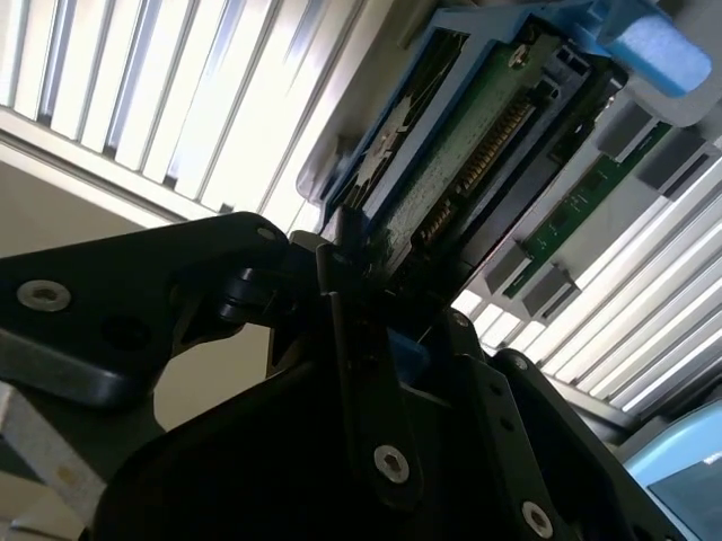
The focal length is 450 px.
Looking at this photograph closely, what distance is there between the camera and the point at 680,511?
0.411 m

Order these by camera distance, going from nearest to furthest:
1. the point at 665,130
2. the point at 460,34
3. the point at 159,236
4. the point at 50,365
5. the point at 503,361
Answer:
1. the point at 50,365
2. the point at 159,236
3. the point at 503,361
4. the point at 460,34
5. the point at 665,130

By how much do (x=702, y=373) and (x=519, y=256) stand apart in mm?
209

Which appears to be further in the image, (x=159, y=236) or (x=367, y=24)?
(x=367, y=24)

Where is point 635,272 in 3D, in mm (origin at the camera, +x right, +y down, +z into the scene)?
(198, 3, 318)

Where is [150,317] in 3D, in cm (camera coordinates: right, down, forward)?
(-3.5, 0.8, 7.4)

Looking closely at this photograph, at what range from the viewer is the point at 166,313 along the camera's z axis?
7.6cm

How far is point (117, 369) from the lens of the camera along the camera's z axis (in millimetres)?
64

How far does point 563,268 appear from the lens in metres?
0.310

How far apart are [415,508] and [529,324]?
12.25 inches

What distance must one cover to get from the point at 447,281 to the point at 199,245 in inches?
2.45

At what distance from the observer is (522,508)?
67 millimetres

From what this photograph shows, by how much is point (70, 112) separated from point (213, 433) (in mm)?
289

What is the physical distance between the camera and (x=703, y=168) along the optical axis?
0.253m

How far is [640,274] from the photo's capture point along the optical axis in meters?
0.318

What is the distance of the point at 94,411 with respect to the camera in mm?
64

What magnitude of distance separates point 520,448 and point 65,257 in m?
0.087

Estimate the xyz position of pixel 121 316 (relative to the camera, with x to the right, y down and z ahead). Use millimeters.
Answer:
(-38, 8, 72)

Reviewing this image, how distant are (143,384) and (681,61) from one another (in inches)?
4.41

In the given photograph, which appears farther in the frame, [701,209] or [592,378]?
[592,378]

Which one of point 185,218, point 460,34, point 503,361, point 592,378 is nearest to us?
point 503,361

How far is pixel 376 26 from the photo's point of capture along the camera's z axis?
0.244 meters

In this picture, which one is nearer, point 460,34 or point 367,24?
point 460,34
